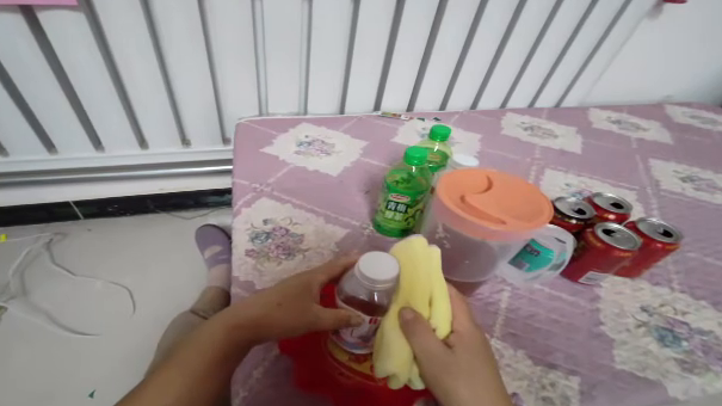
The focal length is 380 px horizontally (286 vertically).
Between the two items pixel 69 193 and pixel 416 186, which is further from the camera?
pixel 69 193

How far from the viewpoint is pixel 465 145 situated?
34.16 inches

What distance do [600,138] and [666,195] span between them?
26.6 cm

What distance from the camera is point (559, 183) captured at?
777 mm

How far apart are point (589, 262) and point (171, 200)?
1.10 m

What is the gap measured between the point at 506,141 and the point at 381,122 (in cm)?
30.6

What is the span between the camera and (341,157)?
2.535 ft

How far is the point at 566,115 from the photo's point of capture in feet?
3.53

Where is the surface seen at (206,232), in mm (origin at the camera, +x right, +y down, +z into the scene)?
(-406, 99, 988)

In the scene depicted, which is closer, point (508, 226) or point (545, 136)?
point (508, 226)

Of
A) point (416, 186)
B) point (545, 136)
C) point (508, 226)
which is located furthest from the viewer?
point (545, 136)

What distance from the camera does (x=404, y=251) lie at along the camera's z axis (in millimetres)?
366

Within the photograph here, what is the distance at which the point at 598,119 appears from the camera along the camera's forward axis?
1073 mm

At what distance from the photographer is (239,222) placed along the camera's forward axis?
1.962 feet

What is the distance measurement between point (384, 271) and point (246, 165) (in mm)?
486

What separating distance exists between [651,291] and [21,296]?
52.66 inches

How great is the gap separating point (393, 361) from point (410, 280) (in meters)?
0.08

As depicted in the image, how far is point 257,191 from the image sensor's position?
660 millimetres

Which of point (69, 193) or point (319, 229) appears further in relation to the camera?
point (69, 193)

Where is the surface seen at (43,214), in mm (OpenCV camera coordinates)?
(-956, 45, 1101)

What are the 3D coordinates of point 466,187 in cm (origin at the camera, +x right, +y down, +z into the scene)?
(11.8, -2.5, 43.0)

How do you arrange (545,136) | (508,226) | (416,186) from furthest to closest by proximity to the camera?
(545,136) > (416,186) > (508,226)

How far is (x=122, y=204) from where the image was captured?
3.782 ft
